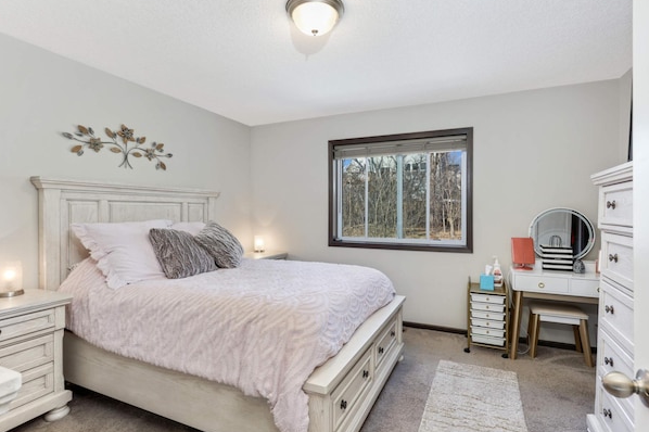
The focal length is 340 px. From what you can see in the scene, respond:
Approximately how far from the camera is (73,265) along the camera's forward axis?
2.56 m

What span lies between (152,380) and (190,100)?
268 cm

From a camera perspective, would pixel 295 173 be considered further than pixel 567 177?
Yes

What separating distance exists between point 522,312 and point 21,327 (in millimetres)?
3806

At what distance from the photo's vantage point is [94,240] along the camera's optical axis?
2.42m

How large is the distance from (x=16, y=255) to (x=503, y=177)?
3980 millimetres

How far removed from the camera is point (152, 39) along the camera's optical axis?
2.29 m

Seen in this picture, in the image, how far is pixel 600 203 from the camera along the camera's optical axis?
1857 millimetres

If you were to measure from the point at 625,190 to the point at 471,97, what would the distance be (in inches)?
83.8

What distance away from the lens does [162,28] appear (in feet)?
7.05

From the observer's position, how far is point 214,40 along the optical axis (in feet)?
7.51

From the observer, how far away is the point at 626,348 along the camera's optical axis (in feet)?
4.77

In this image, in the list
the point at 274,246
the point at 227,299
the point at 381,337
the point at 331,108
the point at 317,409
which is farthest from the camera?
the point at 274,246

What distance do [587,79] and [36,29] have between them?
418 centimetres

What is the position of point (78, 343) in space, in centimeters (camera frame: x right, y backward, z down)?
(-163, -229, 84)

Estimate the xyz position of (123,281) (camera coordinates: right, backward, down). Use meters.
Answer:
(-1.30, -2.23, 0.42)

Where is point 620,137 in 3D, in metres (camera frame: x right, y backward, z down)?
(2.54, -2.90, -0.68)

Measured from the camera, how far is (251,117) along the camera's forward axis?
4160 mm

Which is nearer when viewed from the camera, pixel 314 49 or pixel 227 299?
pixel 227 299

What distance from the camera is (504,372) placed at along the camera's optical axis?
2.62 metres

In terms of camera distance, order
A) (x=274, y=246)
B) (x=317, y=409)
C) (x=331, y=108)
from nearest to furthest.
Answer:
(x=317, y=409), (x=331, y=108), (x=274, y=246)

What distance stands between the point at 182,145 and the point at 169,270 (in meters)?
1.66
